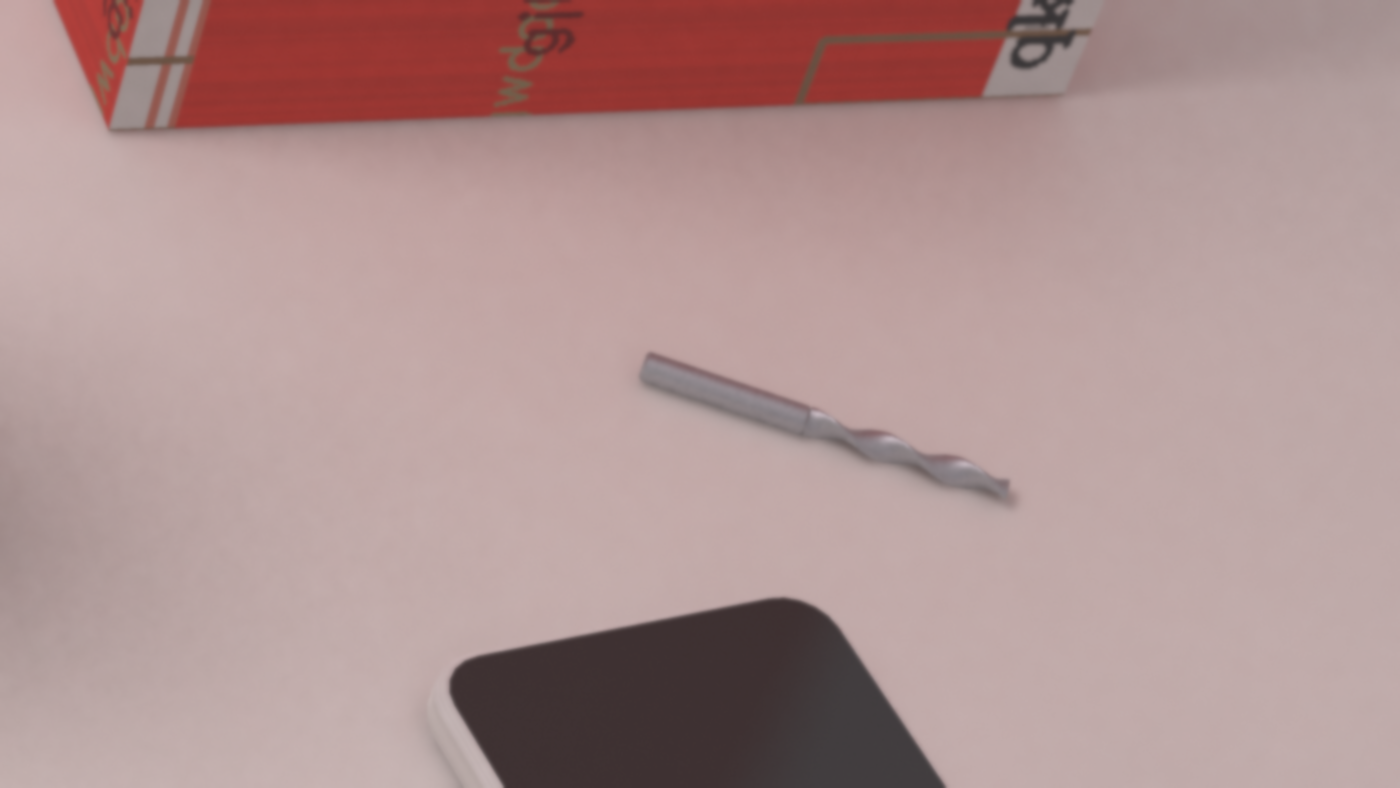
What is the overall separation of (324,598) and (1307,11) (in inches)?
11.50

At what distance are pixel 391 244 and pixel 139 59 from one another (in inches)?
2.14

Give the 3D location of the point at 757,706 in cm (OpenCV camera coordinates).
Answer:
(0.9, 5.0, 81.8)

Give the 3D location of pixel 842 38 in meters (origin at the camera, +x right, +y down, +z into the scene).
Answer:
(0.026, -0.066, 0.940)

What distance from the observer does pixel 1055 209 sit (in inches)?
37.38

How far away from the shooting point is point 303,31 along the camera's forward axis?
0.887 m

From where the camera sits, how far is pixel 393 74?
2.963 feet

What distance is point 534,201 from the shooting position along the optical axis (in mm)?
908

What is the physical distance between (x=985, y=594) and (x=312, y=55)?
0.498 feet

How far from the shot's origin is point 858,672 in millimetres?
831

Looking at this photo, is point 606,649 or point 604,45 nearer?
point 606,649

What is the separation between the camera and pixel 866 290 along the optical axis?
916 mm

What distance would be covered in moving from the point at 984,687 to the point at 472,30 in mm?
153

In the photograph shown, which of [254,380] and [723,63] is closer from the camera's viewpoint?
[254,380]

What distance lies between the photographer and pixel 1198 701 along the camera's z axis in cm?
86.2

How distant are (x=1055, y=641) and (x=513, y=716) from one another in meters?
0.109

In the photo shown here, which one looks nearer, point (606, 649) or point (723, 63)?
point (606, 649)

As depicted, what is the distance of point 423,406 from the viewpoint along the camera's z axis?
0.860 metres

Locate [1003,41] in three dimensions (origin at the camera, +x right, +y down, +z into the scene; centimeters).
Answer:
(5.7, -6.6, 95.7)

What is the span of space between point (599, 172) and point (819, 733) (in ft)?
0.470

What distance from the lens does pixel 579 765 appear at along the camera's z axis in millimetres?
797
